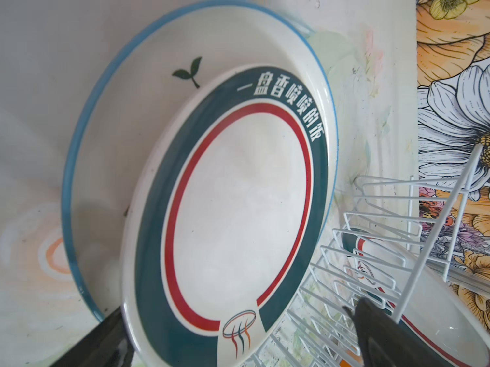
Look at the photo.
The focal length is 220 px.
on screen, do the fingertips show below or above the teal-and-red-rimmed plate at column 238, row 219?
below
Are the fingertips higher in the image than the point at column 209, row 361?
yes
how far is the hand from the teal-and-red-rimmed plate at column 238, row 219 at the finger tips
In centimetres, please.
approx. 6.5 centimeters
